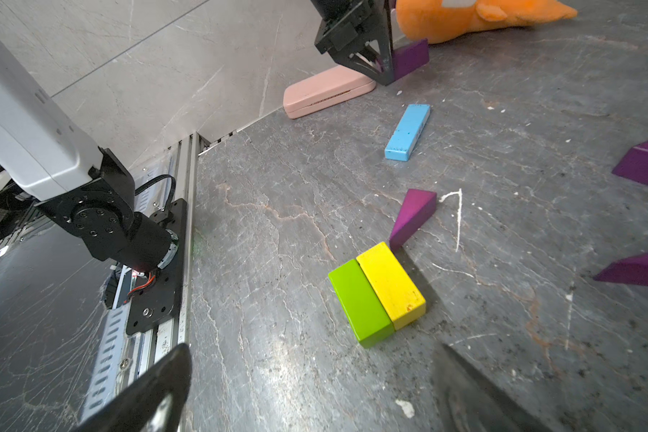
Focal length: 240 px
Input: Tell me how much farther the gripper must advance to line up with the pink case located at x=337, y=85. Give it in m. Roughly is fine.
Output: 0.39 m
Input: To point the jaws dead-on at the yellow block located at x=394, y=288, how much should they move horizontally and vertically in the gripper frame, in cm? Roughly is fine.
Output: right: 6 cm / down: 5 cm
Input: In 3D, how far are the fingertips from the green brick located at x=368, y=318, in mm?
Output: 105 mm
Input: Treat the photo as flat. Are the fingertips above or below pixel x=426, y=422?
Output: above
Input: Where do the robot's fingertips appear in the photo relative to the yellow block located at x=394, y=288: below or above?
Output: below
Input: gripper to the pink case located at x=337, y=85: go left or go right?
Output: right
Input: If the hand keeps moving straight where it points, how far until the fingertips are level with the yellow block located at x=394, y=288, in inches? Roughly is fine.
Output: 3 in
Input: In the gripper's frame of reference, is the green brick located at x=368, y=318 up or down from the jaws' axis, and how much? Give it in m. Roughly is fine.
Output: down: 0.06 m
